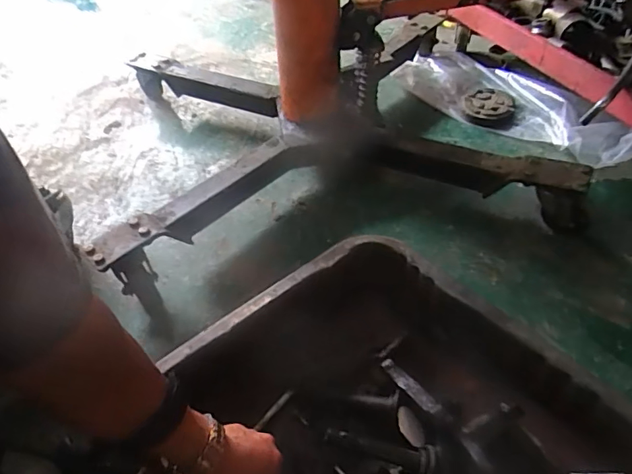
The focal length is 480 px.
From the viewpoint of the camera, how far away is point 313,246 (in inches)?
31.65

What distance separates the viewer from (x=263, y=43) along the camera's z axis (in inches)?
52.91

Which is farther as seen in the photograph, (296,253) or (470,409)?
(296,253)

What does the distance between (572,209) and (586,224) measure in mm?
39

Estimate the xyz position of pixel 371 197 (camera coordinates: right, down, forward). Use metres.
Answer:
(0.100, -0.071, 0.856)

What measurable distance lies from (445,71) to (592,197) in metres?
0.50

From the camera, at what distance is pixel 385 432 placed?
22.51 inches

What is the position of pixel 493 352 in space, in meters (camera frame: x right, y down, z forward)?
(0.216, 0.140, 0.582)

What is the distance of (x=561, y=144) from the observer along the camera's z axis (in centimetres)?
90.7

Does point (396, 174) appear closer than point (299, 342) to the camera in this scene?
No

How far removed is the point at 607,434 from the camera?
1.810 feet

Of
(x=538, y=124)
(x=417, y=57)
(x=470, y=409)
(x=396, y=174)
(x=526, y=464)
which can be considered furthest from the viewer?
(x=417, y=57)

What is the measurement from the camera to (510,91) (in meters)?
1.04

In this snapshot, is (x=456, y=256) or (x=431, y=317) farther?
(x=456, y=256)

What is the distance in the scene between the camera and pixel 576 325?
66.9 centimetres

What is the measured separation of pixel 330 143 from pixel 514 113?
425 millimetres

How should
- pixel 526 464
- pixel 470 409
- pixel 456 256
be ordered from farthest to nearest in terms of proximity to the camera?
pixel 456 256 > pixel 470 409 > pixel 526 464

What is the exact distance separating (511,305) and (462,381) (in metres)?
0.16

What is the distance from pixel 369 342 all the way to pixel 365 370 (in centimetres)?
3.9

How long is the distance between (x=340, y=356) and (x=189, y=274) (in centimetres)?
30.2

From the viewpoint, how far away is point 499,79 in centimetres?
107.5

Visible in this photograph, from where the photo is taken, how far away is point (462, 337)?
60.7 centimetres

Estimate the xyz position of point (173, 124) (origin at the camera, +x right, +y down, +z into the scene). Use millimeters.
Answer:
(-334, -264, 1124)
